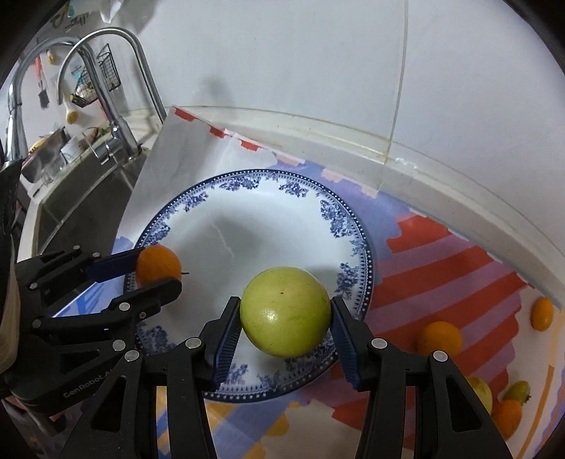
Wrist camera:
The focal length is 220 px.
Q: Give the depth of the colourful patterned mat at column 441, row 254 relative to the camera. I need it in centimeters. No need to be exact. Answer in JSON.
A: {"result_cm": 16}
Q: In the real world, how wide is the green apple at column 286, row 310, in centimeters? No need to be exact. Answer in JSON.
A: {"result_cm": 5}
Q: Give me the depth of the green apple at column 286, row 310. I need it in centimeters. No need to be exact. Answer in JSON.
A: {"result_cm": 9}
